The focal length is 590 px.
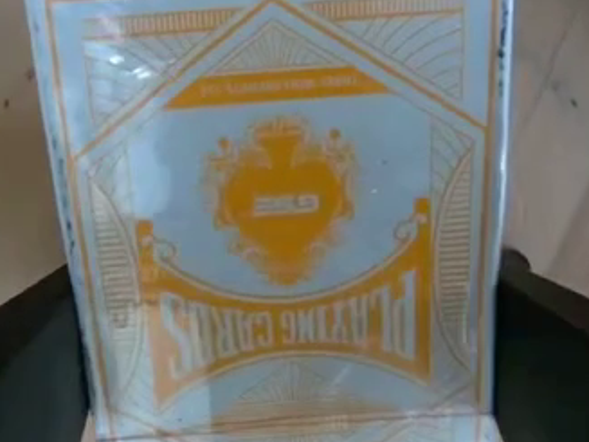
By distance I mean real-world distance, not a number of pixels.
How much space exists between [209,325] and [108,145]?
0.030 m

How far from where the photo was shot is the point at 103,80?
0.074 metres

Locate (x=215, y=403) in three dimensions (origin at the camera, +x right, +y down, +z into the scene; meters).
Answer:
(-0.012, 0.028, 0.090)

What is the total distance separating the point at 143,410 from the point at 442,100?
6.3 cm

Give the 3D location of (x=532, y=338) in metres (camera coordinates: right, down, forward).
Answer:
(0.033, 0.016, 0.086)

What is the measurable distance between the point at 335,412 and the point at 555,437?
3.0 centimetres

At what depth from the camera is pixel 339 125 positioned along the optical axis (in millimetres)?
79

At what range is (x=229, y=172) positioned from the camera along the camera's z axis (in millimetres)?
80

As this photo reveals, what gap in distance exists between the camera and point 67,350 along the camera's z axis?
8.2 centimetres

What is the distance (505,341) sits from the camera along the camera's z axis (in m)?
0.092

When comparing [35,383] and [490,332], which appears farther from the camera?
[490,332]

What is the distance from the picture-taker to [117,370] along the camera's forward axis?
0.087 metres

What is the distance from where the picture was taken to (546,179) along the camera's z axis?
92 mm

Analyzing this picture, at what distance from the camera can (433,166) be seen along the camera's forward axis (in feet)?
0.269

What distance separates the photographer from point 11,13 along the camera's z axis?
0.076m

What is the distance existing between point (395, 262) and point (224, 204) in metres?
0.026

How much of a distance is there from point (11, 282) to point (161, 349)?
0.087 ft

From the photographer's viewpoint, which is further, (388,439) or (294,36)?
(388,439)

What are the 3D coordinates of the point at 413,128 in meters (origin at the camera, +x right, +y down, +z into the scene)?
(0.016, -0.012, 0.080)
